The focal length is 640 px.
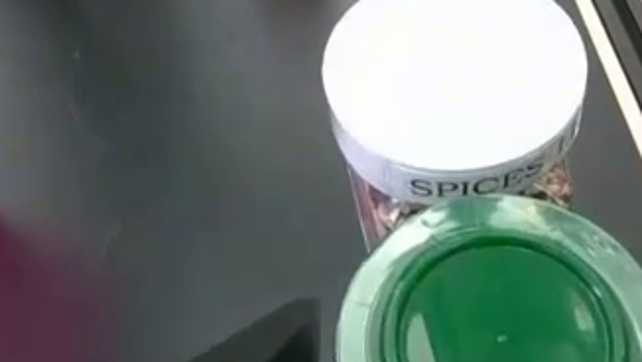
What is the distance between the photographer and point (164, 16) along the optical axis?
281 mm

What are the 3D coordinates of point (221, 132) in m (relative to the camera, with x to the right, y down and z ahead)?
(-0.035, -0.017, 0.244)

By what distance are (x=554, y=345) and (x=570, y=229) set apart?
0.66 inches

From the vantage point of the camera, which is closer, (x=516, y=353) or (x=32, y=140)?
(x=516, y=353)

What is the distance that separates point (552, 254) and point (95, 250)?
6.94 inches

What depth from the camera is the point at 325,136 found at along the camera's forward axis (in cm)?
23.6

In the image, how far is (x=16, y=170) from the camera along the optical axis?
246mm

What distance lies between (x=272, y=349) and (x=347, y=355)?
0.010 metres

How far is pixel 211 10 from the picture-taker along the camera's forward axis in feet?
0.915

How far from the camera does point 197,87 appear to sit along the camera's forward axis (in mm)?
257

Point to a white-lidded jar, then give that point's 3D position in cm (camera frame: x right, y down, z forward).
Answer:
[455, 69], at (2.2, -1.8, 10.3)

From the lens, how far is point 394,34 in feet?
0.364

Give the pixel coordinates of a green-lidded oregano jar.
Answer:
[505,343]

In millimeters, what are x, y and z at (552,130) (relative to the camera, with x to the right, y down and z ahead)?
(35, -8, 94)

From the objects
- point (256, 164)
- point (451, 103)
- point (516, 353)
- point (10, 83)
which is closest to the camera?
point (516, 353)

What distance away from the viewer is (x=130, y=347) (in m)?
0.202

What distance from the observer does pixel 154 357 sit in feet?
0.654

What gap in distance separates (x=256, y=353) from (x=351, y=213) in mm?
135

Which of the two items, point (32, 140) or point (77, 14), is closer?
point (32, 140)
